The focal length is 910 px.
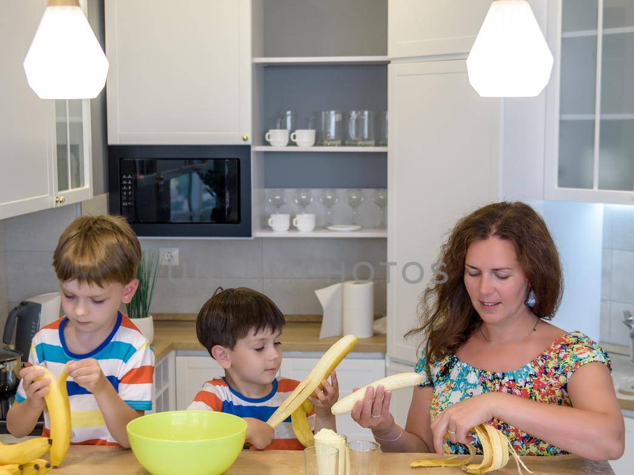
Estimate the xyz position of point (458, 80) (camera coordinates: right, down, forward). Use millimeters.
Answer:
(541, -599, 3517)

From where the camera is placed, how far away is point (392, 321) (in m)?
3.82

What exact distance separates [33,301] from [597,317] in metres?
2.27

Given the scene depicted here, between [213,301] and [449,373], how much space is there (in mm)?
570

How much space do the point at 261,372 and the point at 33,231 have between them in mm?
2160

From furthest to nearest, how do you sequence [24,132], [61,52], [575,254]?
[575,254] → [24,132] → [61,52]

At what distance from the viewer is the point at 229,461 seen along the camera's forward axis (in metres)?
1.64

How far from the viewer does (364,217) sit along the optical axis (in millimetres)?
4310

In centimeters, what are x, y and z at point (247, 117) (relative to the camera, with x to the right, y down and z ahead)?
(-30, -52, 395)

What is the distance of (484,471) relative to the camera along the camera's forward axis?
1.69 m

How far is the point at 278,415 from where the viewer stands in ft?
5.83

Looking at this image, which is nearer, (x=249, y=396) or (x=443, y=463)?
(x=443, y=463)

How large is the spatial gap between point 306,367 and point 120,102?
1.40m

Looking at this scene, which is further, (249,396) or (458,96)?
(458,96)

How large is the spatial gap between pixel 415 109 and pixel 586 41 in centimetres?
69

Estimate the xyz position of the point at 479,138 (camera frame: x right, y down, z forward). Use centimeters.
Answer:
(62, -38, 348)

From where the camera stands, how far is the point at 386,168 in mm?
4327

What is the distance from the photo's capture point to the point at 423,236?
3682 millimetres

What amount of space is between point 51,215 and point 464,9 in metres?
1.91

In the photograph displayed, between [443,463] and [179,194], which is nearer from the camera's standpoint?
[443,463]

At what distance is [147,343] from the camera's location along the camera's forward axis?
2.10 meters

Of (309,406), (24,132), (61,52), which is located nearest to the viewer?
(61,52)

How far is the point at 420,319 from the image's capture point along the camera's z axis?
3449 millimetres
